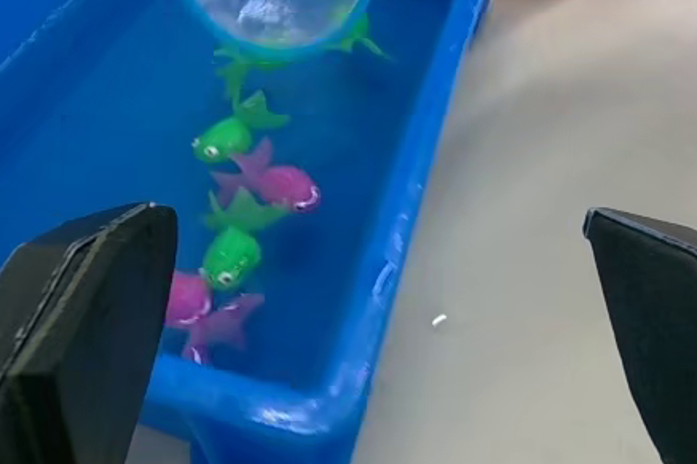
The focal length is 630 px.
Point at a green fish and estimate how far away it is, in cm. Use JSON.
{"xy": [230, 259], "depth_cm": 19.8}
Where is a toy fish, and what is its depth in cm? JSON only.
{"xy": [283, 184], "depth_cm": 21.9}
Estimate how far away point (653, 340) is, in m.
0.081
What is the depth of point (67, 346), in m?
0.060
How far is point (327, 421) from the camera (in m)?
0.128
